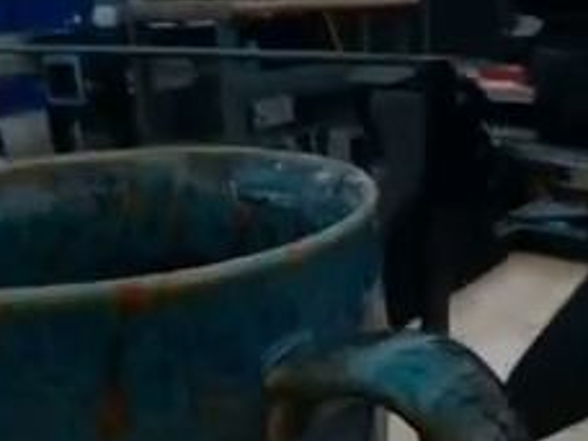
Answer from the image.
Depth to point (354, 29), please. About 148.4 in
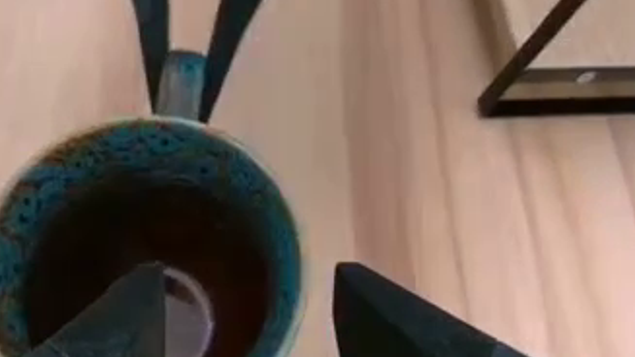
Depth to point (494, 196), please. About 13.6 in
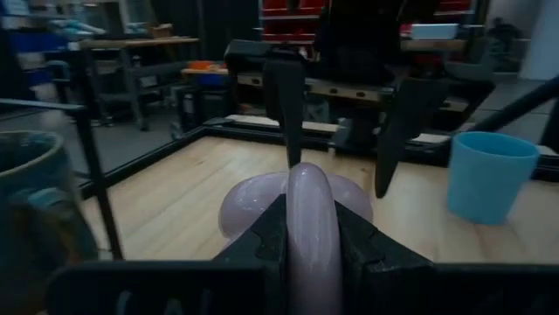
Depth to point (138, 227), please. About 14.2 in
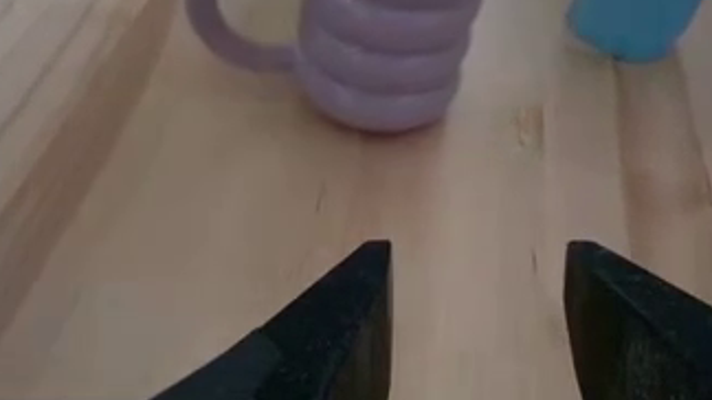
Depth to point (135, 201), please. About 12.6 in
